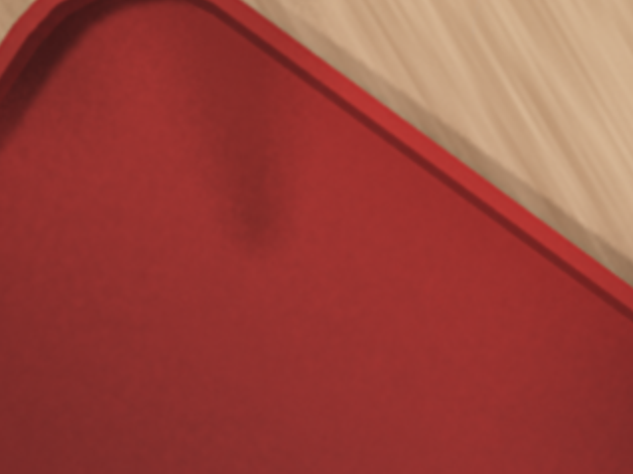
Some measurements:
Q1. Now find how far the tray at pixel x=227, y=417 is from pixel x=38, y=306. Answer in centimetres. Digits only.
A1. 4.5

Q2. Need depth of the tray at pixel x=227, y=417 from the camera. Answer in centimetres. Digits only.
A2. 19.7

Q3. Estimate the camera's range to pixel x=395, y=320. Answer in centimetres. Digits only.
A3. 20.0

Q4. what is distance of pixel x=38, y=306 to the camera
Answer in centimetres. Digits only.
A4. 19.1

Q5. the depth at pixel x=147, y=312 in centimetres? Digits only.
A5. 19.4

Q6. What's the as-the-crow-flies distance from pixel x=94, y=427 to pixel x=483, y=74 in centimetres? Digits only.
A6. 10.6

